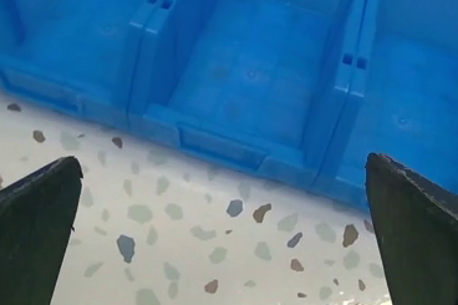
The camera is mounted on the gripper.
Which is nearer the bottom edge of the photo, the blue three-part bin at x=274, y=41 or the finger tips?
the finger tips

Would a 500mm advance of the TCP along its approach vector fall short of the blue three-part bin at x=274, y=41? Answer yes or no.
no

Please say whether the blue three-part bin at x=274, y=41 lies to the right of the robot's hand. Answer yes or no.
yes

